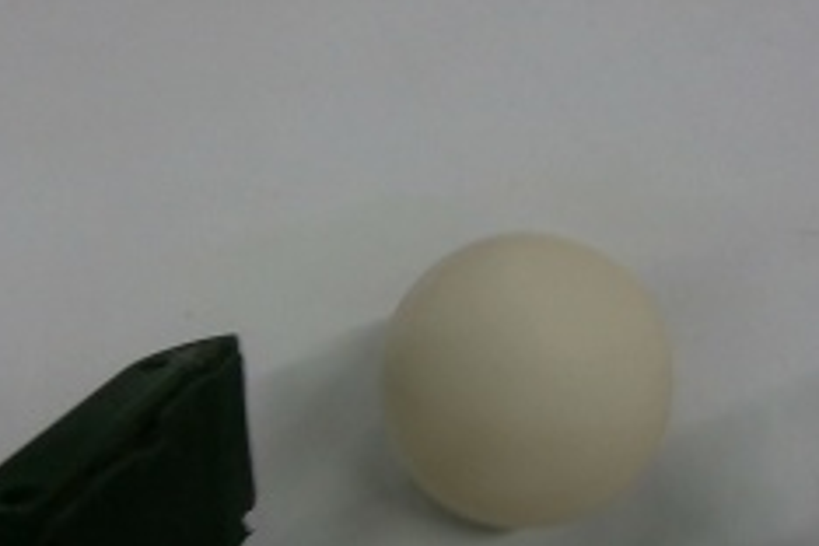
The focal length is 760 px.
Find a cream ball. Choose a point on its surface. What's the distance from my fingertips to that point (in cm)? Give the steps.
Where the fingertips would meet: pixel (575, 401), depth ≈ 11.4 cm
Cream ball: pixel (526, 379), depth ≈ 8.9 cm
Forward = object depth - fingertip depth = 8.9 - 11.4 = -2.5 cm
Right of the fingertips ≈ -0.8 cm
Down from the fingertips ≈ -0.4 cm
Total distance = √(forward² + right² + down²) = √((-2.5)² + (-0.8)² + (-0.4)²) = 2.7 cm
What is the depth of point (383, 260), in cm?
13.9
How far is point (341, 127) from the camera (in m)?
0.16
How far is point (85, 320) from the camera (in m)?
0.13
